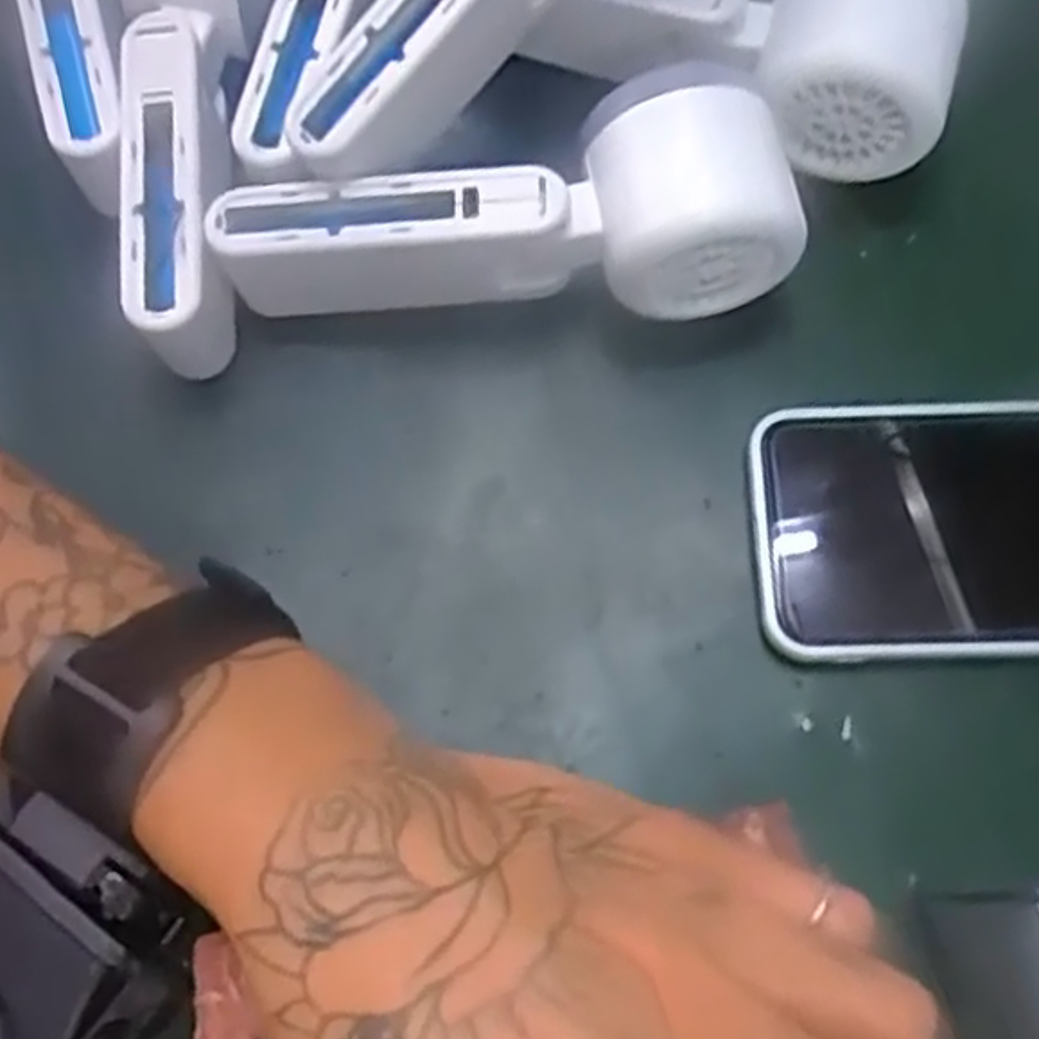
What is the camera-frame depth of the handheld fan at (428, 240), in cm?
33.4
